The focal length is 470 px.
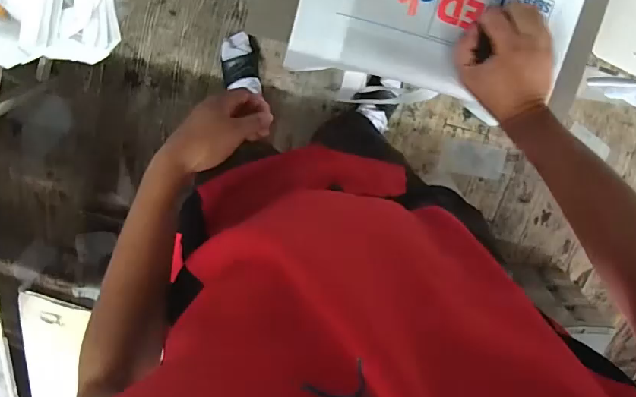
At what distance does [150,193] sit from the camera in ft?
1.40

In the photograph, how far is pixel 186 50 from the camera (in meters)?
1.24

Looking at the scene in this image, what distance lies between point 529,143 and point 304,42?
23.9 cm

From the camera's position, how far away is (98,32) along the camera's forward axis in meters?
0.45

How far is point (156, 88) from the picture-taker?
1.26 m

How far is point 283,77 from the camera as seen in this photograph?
1307 mm

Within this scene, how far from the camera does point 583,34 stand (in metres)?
0.44

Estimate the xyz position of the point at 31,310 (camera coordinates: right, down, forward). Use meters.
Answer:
(-0.461, 0.189, 0.644)

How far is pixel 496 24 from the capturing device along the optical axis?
397mm

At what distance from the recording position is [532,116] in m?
0.41

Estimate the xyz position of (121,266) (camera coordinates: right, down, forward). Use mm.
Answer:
(-184, 66, 412)

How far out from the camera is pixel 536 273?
5.233 ft

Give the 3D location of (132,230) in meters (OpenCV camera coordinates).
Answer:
(-0.175, 0.032, 0.420)
